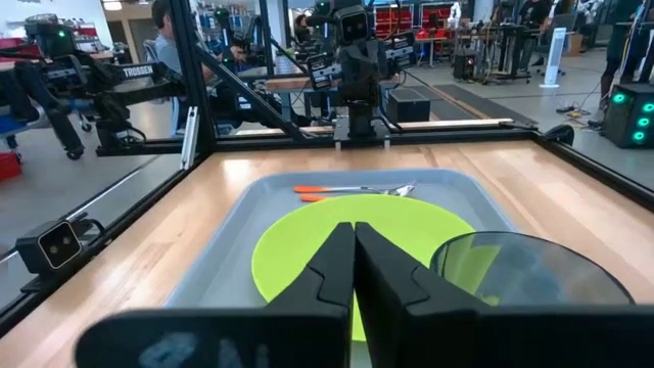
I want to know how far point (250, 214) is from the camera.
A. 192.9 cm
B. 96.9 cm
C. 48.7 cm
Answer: C
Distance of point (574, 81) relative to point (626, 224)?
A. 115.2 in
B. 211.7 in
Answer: B
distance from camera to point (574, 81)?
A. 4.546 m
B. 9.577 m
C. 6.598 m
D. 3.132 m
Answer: A
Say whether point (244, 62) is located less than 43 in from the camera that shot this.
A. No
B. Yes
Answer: A
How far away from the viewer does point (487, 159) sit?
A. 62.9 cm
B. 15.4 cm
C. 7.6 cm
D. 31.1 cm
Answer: A
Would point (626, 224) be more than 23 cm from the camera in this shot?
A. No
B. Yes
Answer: B
